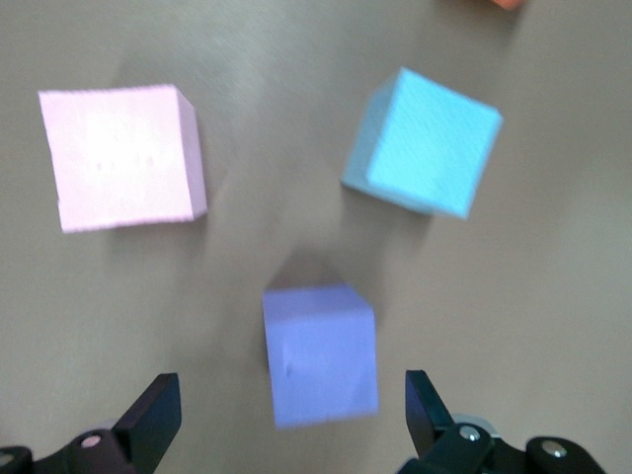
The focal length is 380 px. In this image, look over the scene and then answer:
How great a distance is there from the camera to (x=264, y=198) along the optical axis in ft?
0.814

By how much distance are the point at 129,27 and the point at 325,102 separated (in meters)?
0.123

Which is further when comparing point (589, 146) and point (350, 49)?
point (589, 146)

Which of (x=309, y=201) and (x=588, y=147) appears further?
(x=588, y=147)

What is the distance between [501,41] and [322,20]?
0.123m

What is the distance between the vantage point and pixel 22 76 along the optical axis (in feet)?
0.716

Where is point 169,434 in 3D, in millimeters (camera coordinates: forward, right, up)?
(138, -54, -71)

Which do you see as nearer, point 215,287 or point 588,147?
point 215,287

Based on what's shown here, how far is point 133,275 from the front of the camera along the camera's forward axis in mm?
242

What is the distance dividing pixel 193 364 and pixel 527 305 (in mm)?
248

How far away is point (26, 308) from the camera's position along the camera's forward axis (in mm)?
235

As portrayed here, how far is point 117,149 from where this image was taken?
0.178 meters

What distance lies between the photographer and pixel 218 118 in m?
0.237

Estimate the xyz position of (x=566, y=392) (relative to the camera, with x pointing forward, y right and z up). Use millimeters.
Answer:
(306, 201, -124)

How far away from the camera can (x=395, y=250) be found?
266 mm

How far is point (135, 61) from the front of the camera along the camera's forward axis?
0.741ft

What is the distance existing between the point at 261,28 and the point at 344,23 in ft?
0.172
